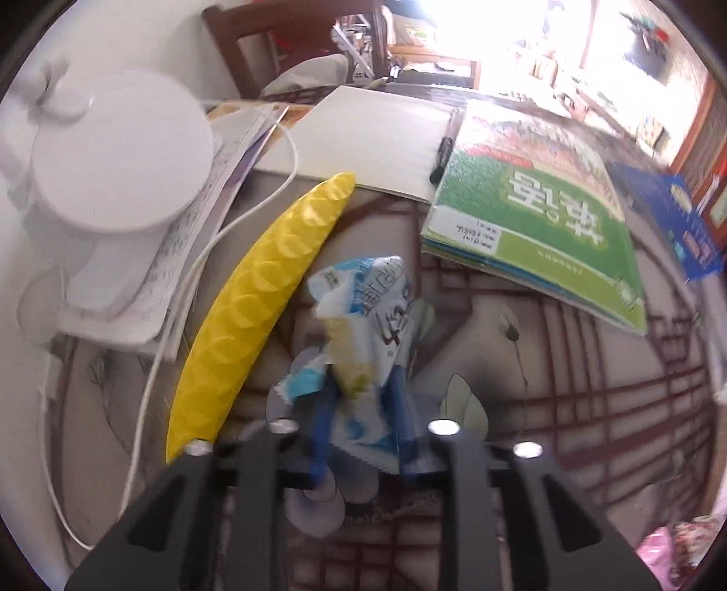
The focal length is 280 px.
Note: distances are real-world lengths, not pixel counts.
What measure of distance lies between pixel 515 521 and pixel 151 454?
188 millimetres

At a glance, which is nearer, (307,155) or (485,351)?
(485,351)

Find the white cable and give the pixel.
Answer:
(145,393)

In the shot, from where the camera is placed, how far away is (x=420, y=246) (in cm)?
16.9

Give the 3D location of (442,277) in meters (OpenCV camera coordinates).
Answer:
(0.046, -0.017, 0.158)

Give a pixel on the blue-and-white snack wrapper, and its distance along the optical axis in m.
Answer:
[363,313], 0.103 m

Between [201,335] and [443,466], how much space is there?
0.386ft

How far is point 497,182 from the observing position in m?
0.17

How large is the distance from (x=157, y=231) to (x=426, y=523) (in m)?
0.24

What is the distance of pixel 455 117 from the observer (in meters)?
0.23

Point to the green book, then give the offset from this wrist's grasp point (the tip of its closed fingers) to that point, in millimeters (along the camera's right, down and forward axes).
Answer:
(536,218), offset (119, -95, 28)

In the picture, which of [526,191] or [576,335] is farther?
[526,191]

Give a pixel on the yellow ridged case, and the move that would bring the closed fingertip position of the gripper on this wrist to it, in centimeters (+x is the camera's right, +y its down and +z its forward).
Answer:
[258, 309], offset (-4.9, -3.3, -0.6)

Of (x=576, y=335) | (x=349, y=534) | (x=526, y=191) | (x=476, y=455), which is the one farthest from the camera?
(x=526, y=191)

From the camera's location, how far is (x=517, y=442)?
114mm

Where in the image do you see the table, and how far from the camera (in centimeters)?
(590,409), 11.4 centimeters

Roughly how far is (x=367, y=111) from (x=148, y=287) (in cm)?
25.8

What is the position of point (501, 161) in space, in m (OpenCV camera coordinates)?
(0.114, -0.119, 0.187)

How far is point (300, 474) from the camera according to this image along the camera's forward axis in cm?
6.4

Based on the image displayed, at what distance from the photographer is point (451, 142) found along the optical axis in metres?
0.20

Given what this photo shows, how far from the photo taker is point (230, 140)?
21.4 cm

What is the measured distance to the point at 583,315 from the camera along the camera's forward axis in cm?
14.0
